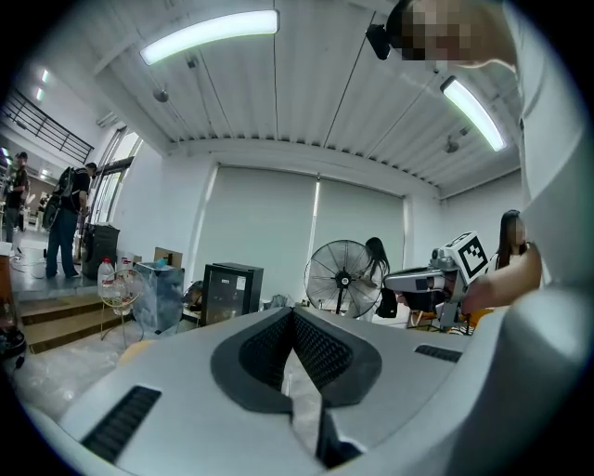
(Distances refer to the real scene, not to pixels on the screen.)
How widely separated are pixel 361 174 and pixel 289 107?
148.8 cm

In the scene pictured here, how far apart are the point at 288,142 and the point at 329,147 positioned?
26.03 inches

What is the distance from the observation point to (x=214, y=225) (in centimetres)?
199.5

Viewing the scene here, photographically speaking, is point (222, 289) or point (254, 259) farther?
point (254, 259)

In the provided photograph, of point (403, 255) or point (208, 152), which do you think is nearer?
point (208, 152)

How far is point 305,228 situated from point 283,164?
1.089 meters

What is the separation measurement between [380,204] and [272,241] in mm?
1974

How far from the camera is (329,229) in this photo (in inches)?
83.93

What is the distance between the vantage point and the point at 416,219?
2.069 metres

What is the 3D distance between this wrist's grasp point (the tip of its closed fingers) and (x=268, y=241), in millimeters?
1972

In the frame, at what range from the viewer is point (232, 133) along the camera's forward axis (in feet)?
5.863

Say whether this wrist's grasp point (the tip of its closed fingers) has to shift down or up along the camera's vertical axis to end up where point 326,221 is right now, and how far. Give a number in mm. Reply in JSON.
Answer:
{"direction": "up", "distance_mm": 308}

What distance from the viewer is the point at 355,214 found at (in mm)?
2189

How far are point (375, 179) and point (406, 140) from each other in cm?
80.8

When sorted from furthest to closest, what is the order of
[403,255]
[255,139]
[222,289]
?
1. [403,255]
2. [255,139]
3. [222,289]

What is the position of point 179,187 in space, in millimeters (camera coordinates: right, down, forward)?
(-1865, -825, 1829)

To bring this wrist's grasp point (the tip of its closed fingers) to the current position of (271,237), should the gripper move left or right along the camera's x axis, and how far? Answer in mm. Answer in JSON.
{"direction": "left", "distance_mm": 348}

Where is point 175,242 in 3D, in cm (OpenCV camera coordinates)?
(-176.8, 6.2, 172.7)

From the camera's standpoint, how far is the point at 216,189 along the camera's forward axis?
2.075 m

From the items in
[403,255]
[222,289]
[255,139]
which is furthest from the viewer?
[403,255]

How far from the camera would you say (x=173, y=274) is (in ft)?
4.690

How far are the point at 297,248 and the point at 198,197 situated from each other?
5.598 ft

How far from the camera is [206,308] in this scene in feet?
3.115

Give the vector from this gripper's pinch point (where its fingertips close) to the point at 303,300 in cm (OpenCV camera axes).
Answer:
(12.6, 83.1, 176.5)

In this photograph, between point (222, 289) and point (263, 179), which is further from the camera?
point (263, 179)

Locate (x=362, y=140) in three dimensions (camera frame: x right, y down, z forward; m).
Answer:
(0.991, -1.418, 1.685)

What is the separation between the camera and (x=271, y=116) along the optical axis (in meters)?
1.481
